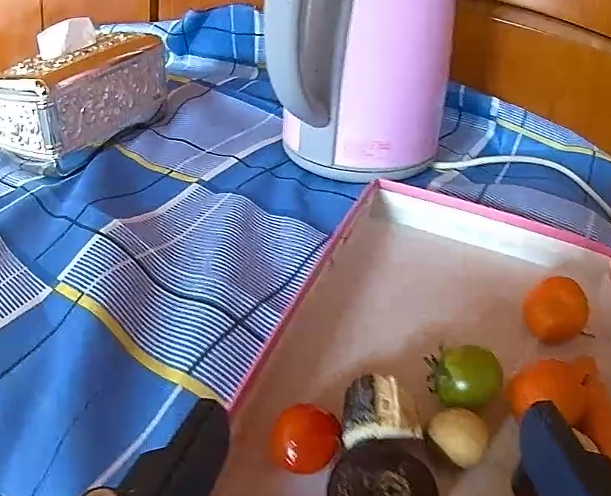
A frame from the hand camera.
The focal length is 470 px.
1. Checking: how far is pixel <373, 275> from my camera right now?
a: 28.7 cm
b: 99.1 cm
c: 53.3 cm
a: 28.7 cm
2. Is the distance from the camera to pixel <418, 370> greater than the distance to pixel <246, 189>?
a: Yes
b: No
b: No
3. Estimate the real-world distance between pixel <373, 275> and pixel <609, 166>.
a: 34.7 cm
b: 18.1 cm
a: 34.7 cm
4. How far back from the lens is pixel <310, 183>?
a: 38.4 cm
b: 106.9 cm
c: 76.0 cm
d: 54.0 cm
a: 38.4 cm
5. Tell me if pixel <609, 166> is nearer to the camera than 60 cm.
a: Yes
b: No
a: Yes
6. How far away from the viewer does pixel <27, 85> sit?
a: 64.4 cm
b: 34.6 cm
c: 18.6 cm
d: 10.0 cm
b: 34.6 cm
